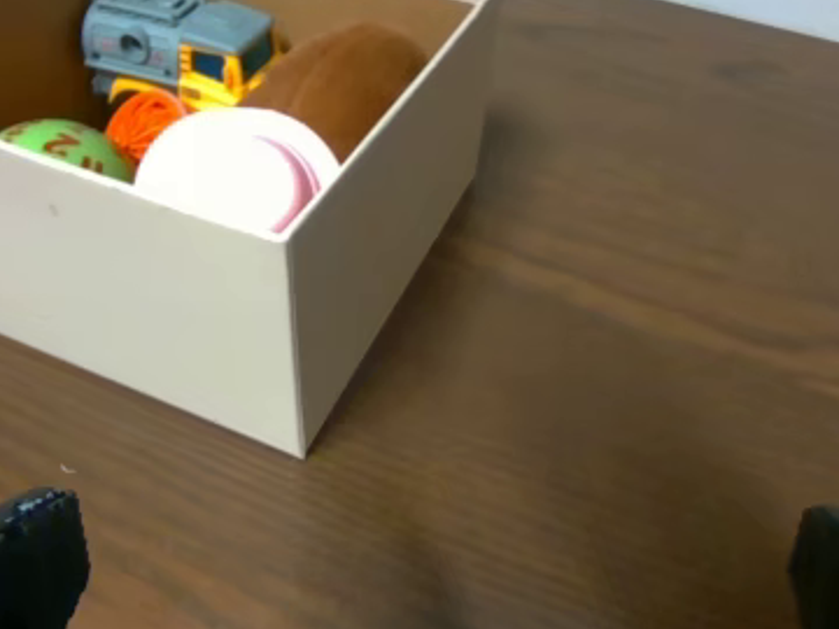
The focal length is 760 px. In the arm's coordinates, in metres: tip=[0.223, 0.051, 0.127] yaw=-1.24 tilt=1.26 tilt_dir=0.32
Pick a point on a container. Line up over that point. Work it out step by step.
Container: at (92, 285)
Where the gripper would land: below the image
Offset right in the image ~ -0.104 m
Offset up in the image ~ 0.128 m
Image right, in the arm's axes = (cos(yaw), sin(yaw)) = (cos(-1.24), sin(-1.24)) = (0.325, -0.946)
Image up, in the arm's axes = (-sin(yaw), cos(yaw)) = (0.946, 0.325)
Move = offset right * image right + offset up * image up = -0.104 * (0.325, -0.946) + 0.128 * (0.946, 0.325) = (0.087, 0.140) m
New position = tip + move = (0.223, 0.051) + (0.087, 0.140) = (0.310, 0.191) m
Length of the move = sqrt(0.087**2 + 0.140**2) = 0.165 m
Lined up already (within 0.02 m)? 0.165 >= 0.02, so no
